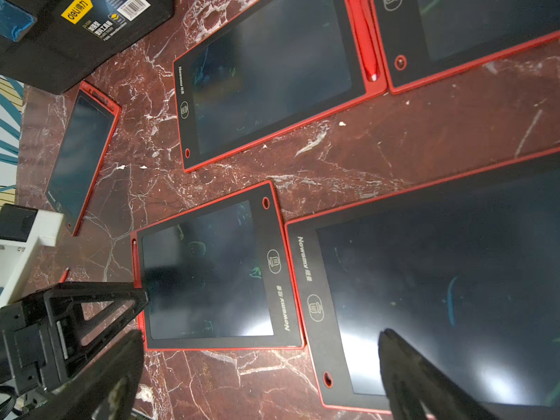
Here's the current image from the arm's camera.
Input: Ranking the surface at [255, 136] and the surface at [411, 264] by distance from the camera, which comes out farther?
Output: the surface at [255, 136]
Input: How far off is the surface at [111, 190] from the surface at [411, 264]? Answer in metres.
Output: roughly 0.393 m
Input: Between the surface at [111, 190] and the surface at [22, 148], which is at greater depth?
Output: the surface at [22, 148]
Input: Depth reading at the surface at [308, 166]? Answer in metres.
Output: roughly 0.219 m
